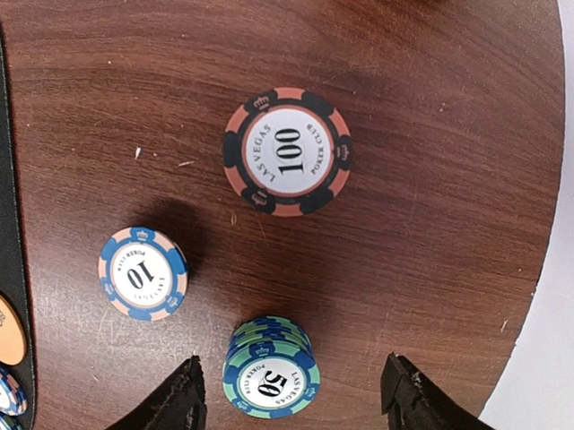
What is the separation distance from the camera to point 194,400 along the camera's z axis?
81 mm

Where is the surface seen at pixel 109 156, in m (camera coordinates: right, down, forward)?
(-0.083, -0.026, 0.121)

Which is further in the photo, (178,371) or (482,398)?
(482,398)

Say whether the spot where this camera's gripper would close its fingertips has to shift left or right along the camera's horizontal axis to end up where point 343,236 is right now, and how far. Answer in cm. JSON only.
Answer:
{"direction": "right", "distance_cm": 2.2}

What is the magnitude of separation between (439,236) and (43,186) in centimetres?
20.3

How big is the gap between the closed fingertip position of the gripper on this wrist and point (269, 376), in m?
0.02

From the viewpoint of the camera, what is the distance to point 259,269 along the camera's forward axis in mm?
133

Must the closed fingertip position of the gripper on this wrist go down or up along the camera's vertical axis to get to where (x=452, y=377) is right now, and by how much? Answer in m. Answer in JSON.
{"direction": "down", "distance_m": 0.048}

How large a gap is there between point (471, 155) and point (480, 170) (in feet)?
0.03

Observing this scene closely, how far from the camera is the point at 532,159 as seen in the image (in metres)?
0.15

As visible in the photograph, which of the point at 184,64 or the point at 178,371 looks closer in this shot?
the point at 178,371

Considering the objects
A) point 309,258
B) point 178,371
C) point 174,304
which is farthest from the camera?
point 309,258

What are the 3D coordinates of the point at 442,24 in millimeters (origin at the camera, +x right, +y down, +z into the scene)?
(84, -105, 132)

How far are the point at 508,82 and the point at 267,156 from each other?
0.525 feet

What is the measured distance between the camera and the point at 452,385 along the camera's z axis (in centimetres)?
15.3

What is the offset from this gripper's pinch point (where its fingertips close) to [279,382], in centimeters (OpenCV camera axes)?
(-0.6, 1.3, 1.7)

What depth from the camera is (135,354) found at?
13.0 centimetres

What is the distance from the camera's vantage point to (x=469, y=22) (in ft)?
0.44

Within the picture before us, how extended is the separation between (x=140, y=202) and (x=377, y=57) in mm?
129

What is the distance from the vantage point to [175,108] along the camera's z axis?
122mm

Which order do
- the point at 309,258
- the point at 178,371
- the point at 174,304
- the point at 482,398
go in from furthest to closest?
the point at 482,398
the point at 309,258
the point at 174,304
the point at 178,371

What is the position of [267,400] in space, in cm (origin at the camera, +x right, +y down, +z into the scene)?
(-1.0, 7.8, 11.0)

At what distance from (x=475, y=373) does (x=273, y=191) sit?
0.18 metres

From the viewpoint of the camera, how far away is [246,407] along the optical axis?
0.11 m

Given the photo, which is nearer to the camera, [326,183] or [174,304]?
[326,183]

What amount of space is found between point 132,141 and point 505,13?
23.6 cm

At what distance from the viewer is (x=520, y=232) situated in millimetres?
149
